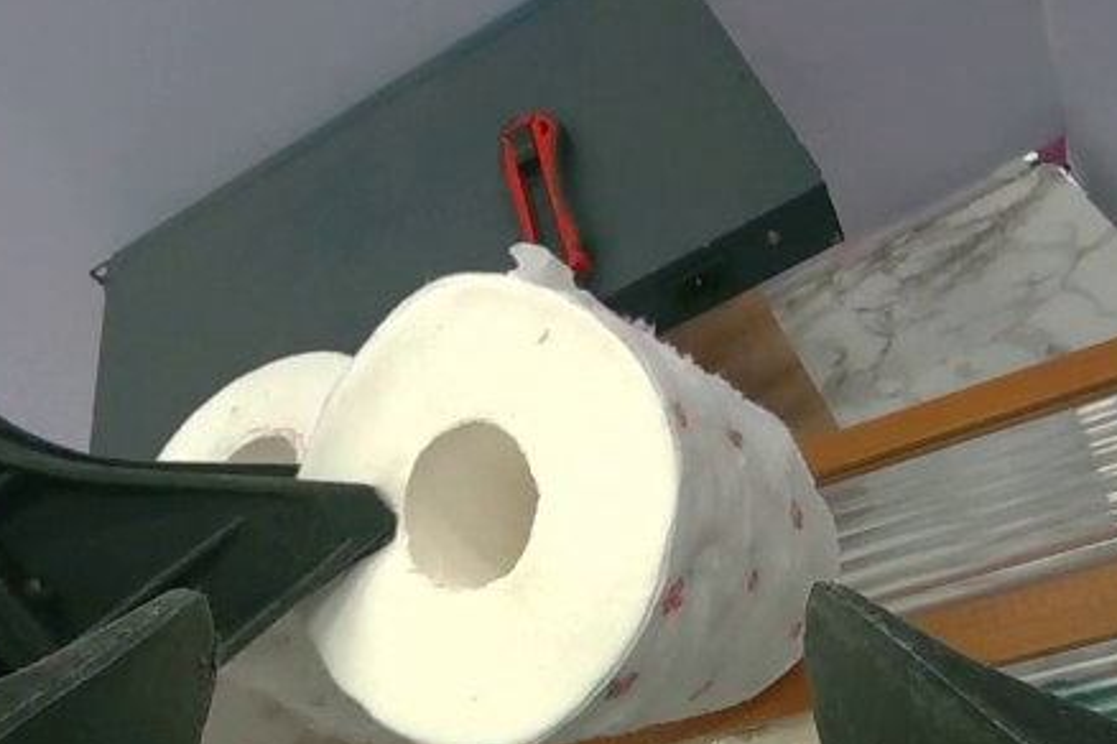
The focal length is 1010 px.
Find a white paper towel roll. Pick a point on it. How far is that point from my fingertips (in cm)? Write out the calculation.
Where the fingertips would meet: pixel (504, 611), depth ≈ 14.9 cm
White paper towel roll: pixel (615, 543), depth ≈ 21.4 cm
Forward = object depth - fingertip depth = 21.4 - 14.9 = 6.5 cm
Right of the fingertips ≈ 2.1 cm
Down from the fingertips ≈ -0.6 cm
Total distance = sqrt(forward^2 + right^2 + down^2) = sqrt(6.5^2 + 2.1^2 + (-0.6)^2) = 6.9 cm
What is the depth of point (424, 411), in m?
0.247
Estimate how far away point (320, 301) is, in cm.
57.5
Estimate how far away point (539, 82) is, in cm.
58.9
